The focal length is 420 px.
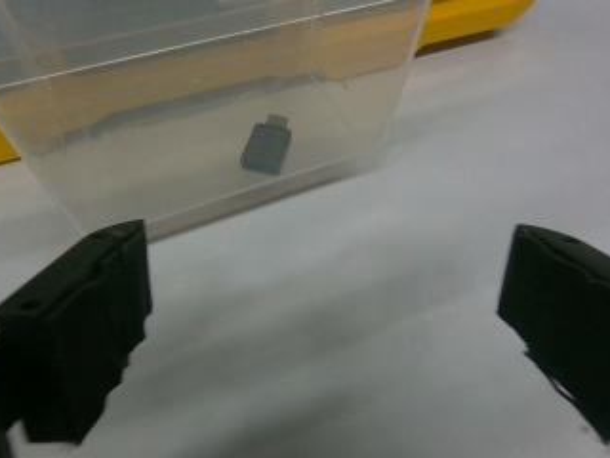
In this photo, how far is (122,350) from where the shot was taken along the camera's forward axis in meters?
0.078

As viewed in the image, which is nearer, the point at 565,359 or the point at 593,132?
the point at 565,359

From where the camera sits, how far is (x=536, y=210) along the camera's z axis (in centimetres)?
17.7

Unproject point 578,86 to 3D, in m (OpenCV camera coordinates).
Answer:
(0.145, -0.076, 0.225)

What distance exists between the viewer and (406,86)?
0.219m

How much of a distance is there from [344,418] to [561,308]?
74 mm

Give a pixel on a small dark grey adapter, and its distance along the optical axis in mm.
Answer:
[265,147], 146 mm

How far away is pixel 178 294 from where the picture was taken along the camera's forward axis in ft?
0.486

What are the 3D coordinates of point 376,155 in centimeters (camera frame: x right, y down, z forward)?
(3.2, -3.3, 19.1)

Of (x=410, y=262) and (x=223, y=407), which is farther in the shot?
(x=410, y=262)

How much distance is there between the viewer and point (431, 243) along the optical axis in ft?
0.543

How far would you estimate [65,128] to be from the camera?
9.9 centimetres

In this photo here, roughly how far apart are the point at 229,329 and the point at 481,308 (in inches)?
3.54

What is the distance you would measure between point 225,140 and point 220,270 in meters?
0.049

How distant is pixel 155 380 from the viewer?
13.1cm

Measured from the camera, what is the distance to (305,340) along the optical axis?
0.141 meters

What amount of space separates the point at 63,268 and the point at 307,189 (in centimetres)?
11.8

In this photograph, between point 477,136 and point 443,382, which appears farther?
point 477,136
